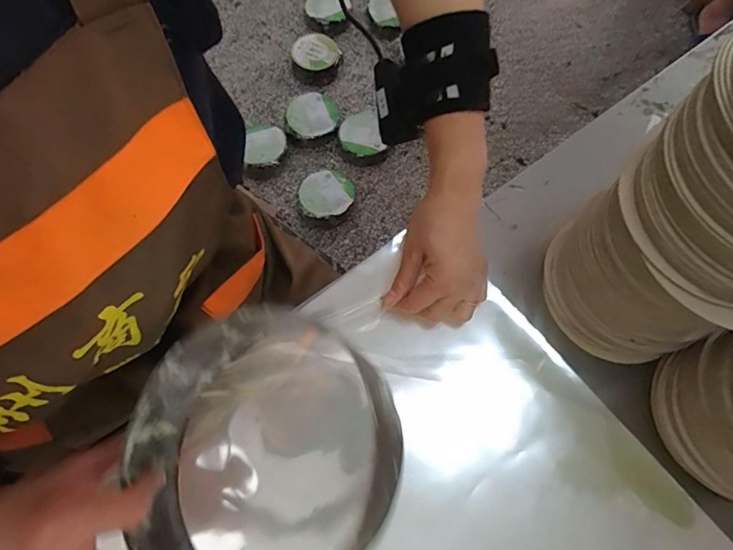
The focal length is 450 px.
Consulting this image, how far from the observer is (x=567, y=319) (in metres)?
0.45

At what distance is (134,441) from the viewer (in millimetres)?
301

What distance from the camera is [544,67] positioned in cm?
151.2

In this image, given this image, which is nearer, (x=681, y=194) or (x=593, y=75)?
(x=681, y=194)

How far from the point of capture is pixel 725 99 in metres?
0.25

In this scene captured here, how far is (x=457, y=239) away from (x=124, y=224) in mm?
235

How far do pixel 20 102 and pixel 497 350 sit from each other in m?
0.39

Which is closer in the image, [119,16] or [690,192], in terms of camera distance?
[119,16]

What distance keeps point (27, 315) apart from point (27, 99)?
10.0cm

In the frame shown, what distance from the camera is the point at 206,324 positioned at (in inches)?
15.80

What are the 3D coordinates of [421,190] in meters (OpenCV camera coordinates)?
(0.165, -0.252, 1.334)

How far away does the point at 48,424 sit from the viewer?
0.36 metres

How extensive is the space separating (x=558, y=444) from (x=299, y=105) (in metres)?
1.23

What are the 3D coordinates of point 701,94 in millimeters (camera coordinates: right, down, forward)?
(202, -109, 269)

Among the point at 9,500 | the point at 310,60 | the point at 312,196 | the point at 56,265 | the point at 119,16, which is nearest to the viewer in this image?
the point at 119,16

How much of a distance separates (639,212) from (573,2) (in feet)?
5.11

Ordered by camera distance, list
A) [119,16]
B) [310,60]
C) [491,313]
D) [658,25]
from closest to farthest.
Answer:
1. [119,16]
2. [491,313]
3. [310,60]
4. [658,25]

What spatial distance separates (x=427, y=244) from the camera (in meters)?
0.37

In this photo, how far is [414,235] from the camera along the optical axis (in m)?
0.38

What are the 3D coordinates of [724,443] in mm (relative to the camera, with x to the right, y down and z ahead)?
(284, 133, 353)

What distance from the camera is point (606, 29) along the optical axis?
1.57 m

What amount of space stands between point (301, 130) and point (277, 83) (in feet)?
0.90
